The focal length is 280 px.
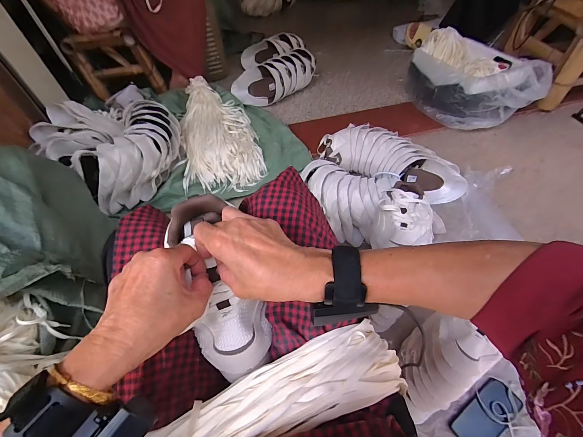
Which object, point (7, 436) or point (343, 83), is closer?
point (7, 436)

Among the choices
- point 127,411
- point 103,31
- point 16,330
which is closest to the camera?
point 127,411

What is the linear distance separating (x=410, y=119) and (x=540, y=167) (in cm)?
45.4

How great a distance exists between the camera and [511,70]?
37.95 inches

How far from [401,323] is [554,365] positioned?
546mm

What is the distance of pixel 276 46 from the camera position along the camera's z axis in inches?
52.40

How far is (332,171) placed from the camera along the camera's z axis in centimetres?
84.0

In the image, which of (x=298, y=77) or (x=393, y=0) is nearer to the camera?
(x=298, y=77)

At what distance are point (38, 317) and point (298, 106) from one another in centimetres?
107.8

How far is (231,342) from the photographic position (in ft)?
1.057

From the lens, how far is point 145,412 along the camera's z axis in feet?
0.767

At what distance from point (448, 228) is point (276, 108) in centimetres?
82.1

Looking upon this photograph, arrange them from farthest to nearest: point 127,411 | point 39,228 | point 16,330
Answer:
point 39,228, point 16,330, point 127,411

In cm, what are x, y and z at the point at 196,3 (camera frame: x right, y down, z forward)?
(-34.0, -77.3, 105.4)

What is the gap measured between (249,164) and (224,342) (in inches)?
28.83

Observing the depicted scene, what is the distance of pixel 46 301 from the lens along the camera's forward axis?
509 mm

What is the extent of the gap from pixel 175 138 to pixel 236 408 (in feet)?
2.933

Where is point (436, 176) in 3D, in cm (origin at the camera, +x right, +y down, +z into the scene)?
(43.9, -12.4, 84.3)

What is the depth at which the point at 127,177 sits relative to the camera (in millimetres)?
839

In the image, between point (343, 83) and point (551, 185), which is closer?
point (551, 185)

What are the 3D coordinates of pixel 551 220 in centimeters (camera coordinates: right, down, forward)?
(81.3, 0.8, 85.6)

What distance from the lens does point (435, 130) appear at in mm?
1025

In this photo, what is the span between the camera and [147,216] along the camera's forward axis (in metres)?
0.401
